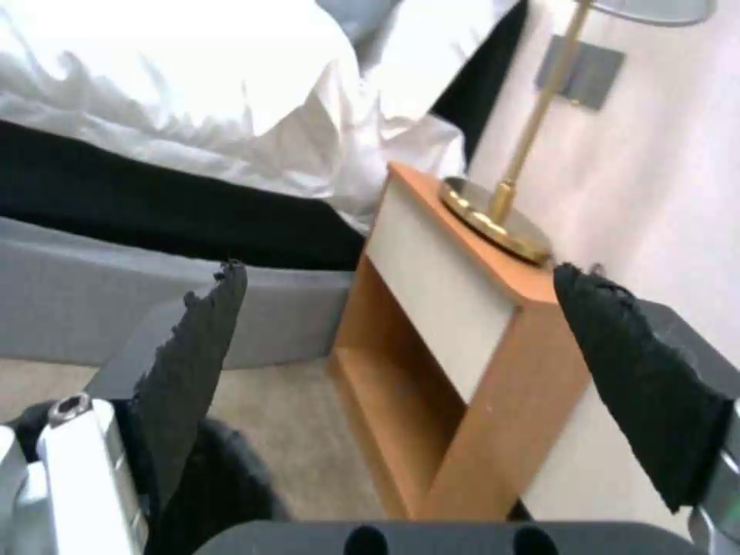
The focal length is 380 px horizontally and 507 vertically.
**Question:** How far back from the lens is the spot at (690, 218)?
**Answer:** 648 millimetres

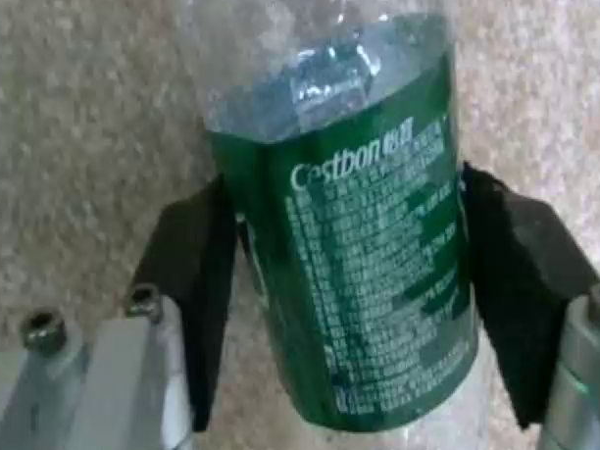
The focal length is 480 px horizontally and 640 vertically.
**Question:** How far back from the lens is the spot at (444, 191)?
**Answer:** 105 millimetres

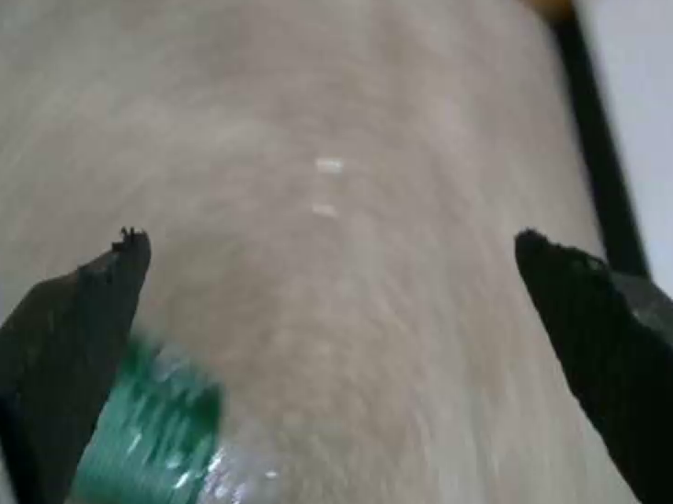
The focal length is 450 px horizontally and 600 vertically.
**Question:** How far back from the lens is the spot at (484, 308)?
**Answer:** 425 millimetres

